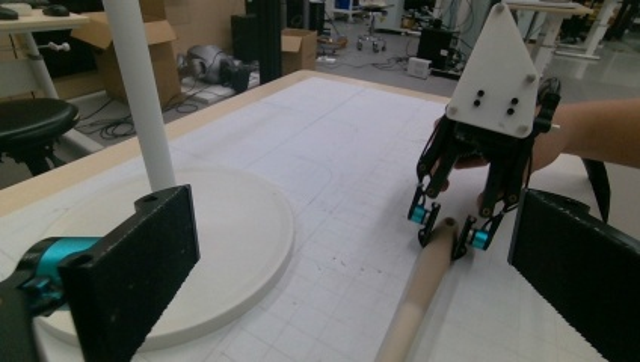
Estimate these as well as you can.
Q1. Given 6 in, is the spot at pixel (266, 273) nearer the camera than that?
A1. No.

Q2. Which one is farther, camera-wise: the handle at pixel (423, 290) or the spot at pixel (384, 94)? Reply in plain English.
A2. Comparing how far the handle at pixel (423, 290) and the spot at pixel (384, 94) are from the camera, the farther is the spot at pixel (384, 94).

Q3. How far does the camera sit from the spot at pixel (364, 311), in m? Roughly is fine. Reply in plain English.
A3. Measured from the camera, the spot at pixel (364, 311) is 0.24 m away.

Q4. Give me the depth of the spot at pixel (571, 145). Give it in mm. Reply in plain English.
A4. From where the picture was taken, the spot at pixel (571, 145) is about 312 mm away.

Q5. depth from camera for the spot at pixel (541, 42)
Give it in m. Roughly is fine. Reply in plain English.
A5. The spot at pixel (541, 42) sits 3.12 m from the camera.

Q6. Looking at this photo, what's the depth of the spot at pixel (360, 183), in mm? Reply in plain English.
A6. In this image, the depth of the spot at pixel (360, 183) is roughly 380 mm.

